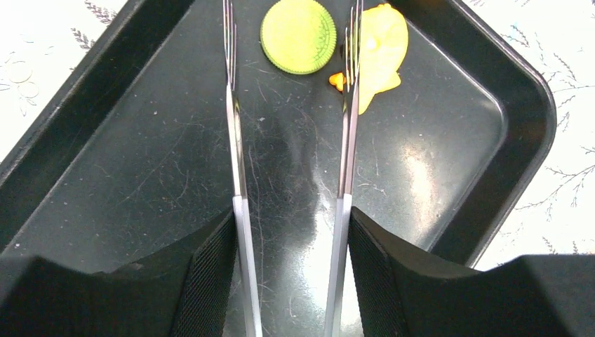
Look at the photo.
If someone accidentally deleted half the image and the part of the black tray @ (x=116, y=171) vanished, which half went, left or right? Left
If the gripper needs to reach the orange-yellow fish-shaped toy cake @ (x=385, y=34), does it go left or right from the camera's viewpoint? Right
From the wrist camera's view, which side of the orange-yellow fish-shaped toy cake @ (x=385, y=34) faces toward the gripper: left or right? Left
